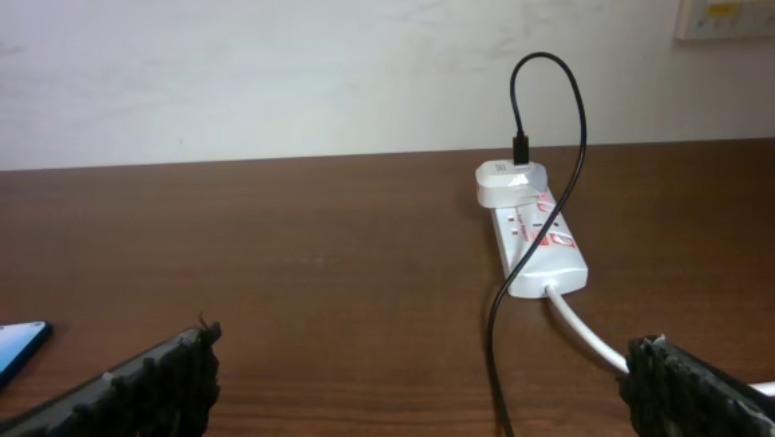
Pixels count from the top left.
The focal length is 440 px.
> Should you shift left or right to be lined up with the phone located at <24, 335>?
Left.
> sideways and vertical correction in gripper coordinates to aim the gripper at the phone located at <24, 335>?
Left: 12.3 inches, down: 6.6 inches.
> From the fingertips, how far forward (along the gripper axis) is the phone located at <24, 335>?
7.3 inches.
